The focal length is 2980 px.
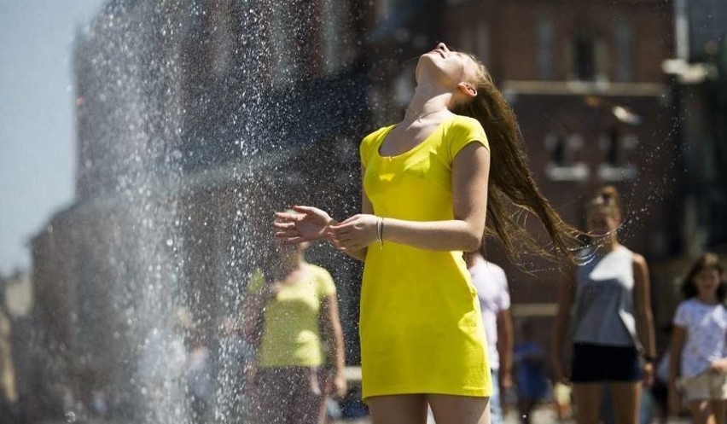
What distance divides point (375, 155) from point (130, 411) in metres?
7.12

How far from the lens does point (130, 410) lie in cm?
1425

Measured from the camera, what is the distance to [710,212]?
167 ft

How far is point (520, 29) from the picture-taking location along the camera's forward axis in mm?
47750

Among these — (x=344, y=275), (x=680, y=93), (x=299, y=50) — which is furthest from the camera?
(x=680, y=93)

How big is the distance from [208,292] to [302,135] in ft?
3.34

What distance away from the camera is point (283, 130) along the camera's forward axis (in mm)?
11469

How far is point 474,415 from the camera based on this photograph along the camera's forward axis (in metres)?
6.87

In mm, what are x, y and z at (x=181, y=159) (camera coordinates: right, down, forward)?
(-744, -216, 12164)

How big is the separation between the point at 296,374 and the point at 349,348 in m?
0.30

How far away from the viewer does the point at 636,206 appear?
476 inches

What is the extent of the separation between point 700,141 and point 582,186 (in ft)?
44.0

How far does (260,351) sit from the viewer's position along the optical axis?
33.4 feet

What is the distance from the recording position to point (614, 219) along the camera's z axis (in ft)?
38.8

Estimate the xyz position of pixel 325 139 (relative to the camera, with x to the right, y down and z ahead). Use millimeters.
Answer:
(-159, -303, 12445)

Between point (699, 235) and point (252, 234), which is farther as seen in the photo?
point (699, 235)

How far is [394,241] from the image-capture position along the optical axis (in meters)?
6.78

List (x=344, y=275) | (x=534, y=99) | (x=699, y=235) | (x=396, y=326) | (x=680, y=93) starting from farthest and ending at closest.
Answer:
(x=699, y=235)
(x=534, y=99)
(x=680, y=93)
(x=344, y=275)
(x=396, y=326)

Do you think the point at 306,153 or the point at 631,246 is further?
the point at 631,246

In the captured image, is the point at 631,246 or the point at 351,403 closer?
the point at 351,403

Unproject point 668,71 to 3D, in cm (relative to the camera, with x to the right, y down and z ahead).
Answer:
(431, -199, 4206)

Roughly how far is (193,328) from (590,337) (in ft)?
8.07

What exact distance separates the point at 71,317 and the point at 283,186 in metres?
7.97
